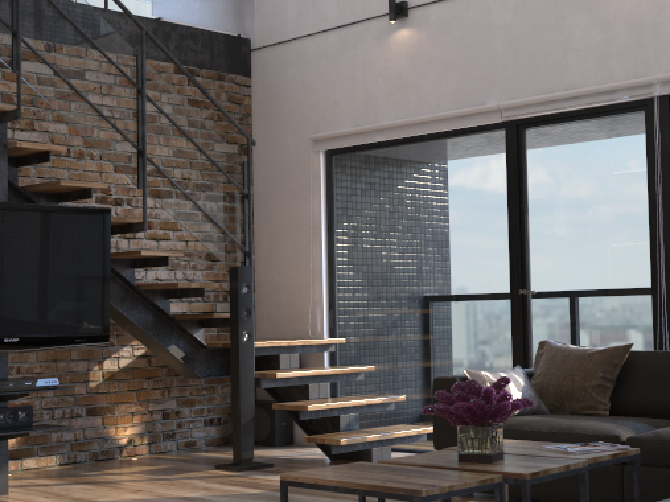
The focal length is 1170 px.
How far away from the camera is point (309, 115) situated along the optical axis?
8209 millimetres

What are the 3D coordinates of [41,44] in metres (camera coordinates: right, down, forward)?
(-1.56, -1.10, 6.27)

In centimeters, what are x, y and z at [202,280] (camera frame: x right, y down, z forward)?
(-92, 21, 822)

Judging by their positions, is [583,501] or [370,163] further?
[370,163]

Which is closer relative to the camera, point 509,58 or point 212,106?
point 509,58

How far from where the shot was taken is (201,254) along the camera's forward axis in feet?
27.0

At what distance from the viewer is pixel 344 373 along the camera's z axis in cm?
751

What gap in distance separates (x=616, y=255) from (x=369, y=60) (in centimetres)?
226

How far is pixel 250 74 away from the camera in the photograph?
864cm

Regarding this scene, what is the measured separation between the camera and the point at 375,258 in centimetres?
783

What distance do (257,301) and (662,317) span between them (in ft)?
10.6

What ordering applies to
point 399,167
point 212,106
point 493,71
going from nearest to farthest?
point 493,71 → point 399,167 → point 212,106

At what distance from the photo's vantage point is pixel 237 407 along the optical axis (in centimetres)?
699

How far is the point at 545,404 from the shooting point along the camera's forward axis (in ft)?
19.4

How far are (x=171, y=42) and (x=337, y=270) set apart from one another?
1949mm

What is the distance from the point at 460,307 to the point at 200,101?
2437 millimetres

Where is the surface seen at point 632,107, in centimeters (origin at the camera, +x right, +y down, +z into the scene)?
(166, -80, 650)

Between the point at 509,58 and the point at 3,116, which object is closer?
the point at 3,116

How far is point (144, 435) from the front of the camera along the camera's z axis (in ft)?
25.6

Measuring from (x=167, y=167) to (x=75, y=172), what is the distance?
3.18 ft

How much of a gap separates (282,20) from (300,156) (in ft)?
3.34

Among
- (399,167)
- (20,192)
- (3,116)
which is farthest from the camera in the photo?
(399,167)

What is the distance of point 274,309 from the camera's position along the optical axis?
27.6 feet
